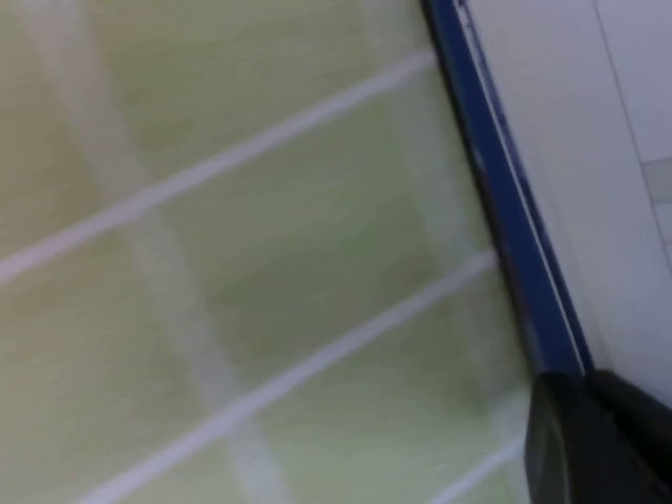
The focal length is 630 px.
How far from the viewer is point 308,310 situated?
0.12 meters

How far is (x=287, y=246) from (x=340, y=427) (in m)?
0.04

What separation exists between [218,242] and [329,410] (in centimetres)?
3.8

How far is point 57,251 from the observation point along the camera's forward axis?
10.1cm

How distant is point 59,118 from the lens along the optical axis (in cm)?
9.9

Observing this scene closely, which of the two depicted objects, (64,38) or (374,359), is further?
(374,359)

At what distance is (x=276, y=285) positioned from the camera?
112mm

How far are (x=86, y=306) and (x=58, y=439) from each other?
0.02 m

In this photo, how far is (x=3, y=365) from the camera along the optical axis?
101 mm

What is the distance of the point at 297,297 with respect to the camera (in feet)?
0.37

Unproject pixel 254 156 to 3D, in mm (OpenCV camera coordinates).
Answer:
(-14, -17, 109)

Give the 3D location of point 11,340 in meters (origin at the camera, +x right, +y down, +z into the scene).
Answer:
(-0.052, 0.014, 0.101)

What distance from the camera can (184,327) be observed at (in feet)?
0.35

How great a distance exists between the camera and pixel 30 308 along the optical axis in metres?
0.10

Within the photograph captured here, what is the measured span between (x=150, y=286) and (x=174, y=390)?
0.061 ft

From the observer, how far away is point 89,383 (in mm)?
105

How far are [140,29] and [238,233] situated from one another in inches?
1.43

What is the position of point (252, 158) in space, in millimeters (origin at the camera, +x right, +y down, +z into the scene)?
(-15, -17, 108)

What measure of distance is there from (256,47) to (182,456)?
0.235 ft
